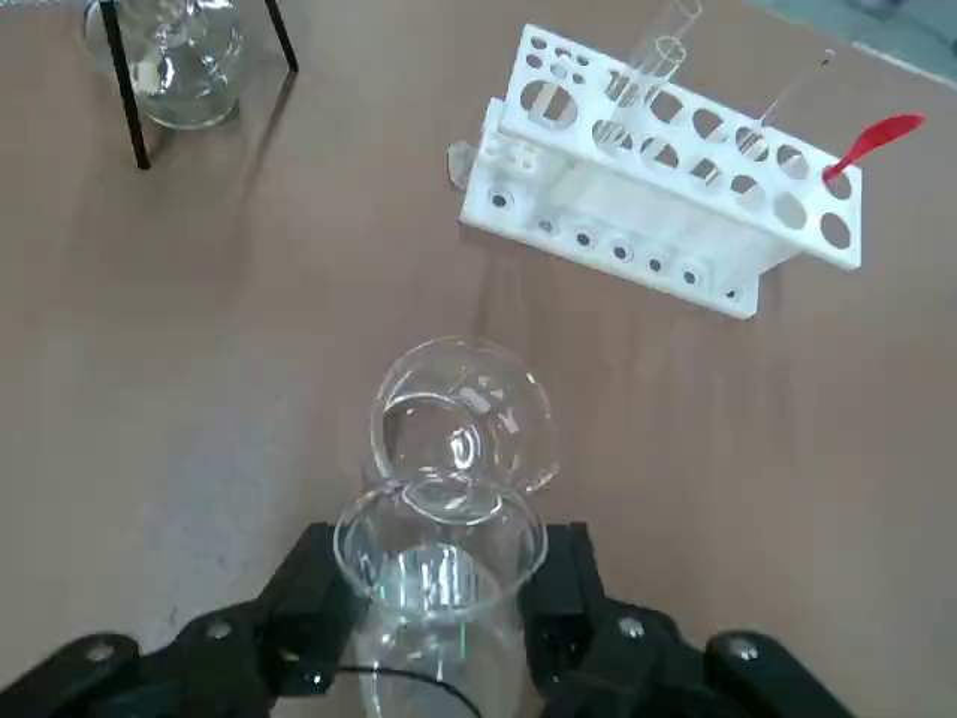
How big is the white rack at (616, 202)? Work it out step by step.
Actual span ≈ 24.7 cm
Edges: (485, 119), (859, 253)
Apparent span = √((859 - 485)² + (253 - 119)²) = 397 px
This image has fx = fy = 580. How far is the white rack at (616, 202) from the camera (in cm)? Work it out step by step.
Depth = focal length · actual span / apparent span = 580 · 24.7 / 397 = 36.1 cm
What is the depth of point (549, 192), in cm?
38.2
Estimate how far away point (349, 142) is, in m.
0.369
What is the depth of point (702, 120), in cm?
32.7
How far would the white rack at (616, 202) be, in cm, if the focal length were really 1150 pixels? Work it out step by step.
Depth = focal length · actual span / apparent span = 1150 · 24.7 / 397 = 71.5 cm
